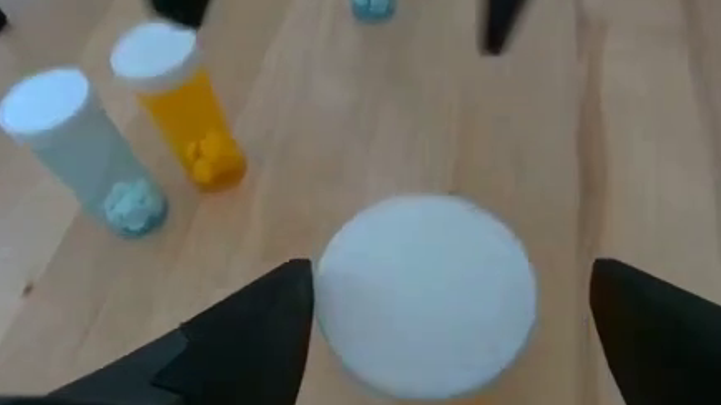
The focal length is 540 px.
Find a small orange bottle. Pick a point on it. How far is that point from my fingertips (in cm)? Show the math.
Where the fingertips would meet: at (449, 288), depth: about 11.0 cm
Small orange bottle: at (156, 65), depth: about 15.8 cm
Ahead = object depth - fingertip depth = 15.8 - 11.0 = 4.8 cm
Right of the fingertips: about -8.2 cm
Down from the fingertips: about -5.7 cm
Distance = sqrt(ahead^2 + right^2 + down^2) = sqrt(4.8^2 + (-8.2)^2 + (-5.7)^2) = 11.1 cm
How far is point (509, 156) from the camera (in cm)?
20.7
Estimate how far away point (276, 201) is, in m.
0.202
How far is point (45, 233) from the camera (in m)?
0.200
